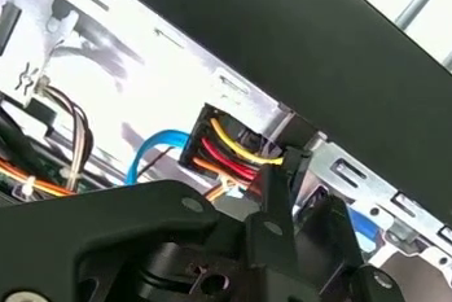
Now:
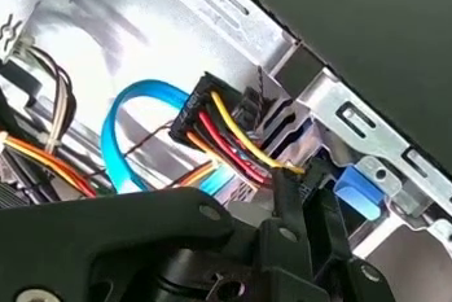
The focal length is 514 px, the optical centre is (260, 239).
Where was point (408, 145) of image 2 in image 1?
[396, 191]
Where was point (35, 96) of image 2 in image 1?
[52, 124]
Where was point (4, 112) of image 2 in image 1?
[28, 154]
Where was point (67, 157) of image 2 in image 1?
[87, 180]
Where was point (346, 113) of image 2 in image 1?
[339, 167]
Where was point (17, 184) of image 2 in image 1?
hidden
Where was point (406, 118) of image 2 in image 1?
[389, 168]
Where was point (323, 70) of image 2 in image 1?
[317, 133]
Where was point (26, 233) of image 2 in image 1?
on the gripper
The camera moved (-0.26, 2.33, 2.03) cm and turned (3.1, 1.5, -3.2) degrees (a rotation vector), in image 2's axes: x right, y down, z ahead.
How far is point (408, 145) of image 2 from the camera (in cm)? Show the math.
Same point in image 1: (396, 191)
Lens distortion: small
Without the rotation = (396, 191) rotated by (-3.1, -1.5, 3.2) degrees = (383, 226)
Disparity in y = 226 - 145 = 81 px
Pixels from centre = 226 - 239 = -13 px
Depth = (focal length × move down - pixels from centre × move ahead) / disparity = (514 × 2.33 - (-13) × 2.03) / 81 = (1197.62 - (-26.39)) / 81 = 1224.01 / 81 = 15.1 cm
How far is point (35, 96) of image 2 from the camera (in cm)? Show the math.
Same point in image 1: (52, 124)
Lens distortion: small
Without the rotation = (52, 124) rotated by (-3.1, -1.5, 3.2) degrees = (45, 140)
Disparity in y = 140 - 96 = 44 px
Pixels from centre = 140 - 239 = -99 px
Depth = (focal length × move down - pixels from centre × move ahead) / disparity = (514 × 2.33 - (-99) × 2.03) / 44 = (1197.62 - (-200.97)) / 44 = 1398.59 / 44 = 31.8 cm
